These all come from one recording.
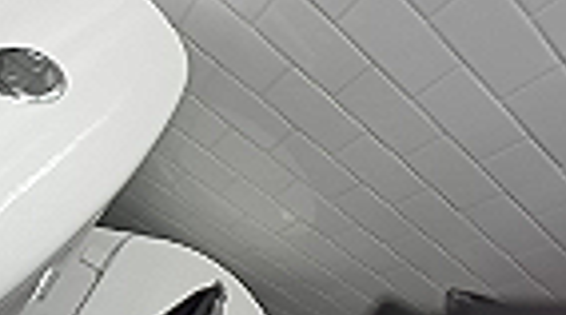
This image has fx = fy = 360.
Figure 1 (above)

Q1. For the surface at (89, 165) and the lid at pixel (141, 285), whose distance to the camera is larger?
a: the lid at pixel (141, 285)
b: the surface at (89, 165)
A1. a

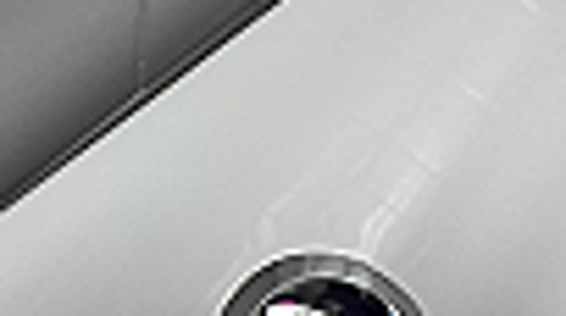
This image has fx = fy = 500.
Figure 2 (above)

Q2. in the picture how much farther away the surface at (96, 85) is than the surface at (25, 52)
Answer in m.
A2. 0.04 m

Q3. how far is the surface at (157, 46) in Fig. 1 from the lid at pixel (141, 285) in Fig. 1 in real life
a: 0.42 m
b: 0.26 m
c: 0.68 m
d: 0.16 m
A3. a

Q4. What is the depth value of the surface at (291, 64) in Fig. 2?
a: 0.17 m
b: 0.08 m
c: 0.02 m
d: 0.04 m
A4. a

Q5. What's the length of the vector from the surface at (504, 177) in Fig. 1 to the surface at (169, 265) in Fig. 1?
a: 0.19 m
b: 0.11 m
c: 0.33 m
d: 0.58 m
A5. d

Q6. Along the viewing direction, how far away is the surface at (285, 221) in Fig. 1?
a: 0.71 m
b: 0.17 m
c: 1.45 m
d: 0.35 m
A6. a

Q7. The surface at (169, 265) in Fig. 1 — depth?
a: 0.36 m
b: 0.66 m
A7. b

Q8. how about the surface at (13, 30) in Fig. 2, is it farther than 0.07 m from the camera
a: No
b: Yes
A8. b

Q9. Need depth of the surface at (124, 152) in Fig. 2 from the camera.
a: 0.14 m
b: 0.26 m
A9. a

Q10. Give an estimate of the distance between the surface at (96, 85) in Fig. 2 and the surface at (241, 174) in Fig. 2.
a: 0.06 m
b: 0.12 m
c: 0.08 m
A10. a

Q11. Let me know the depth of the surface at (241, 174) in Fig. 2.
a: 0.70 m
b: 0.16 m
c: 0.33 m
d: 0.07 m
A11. b

